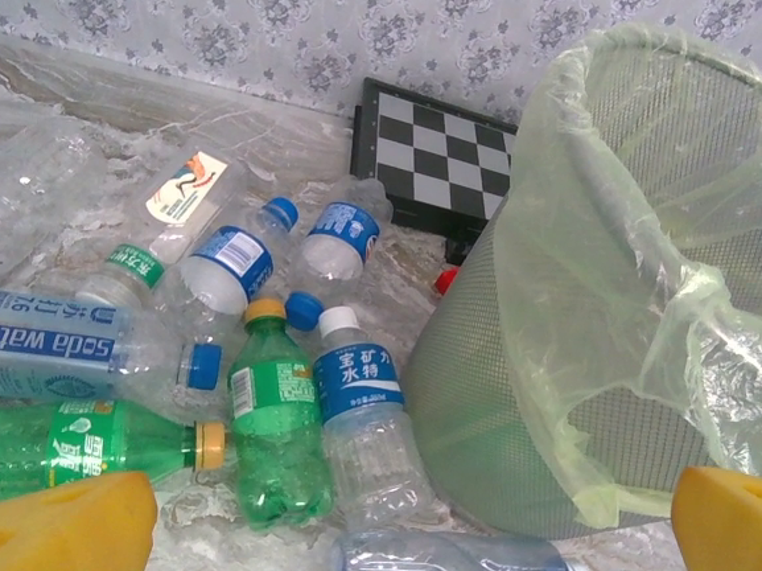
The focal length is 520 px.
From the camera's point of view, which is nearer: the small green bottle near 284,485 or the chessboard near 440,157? the small green bottle
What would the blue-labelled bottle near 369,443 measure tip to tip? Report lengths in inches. 6.3 in
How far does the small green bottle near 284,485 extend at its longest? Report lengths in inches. 6.3 in
